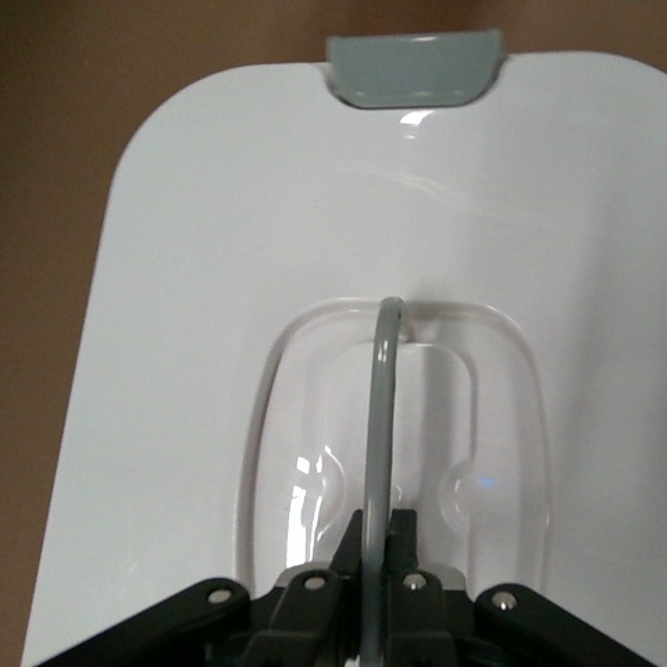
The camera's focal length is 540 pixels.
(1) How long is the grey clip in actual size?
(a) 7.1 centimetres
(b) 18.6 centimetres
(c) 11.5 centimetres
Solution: a
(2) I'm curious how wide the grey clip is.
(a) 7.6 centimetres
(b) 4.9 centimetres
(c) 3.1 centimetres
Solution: c
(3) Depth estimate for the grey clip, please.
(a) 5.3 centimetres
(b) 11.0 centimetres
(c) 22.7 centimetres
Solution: c
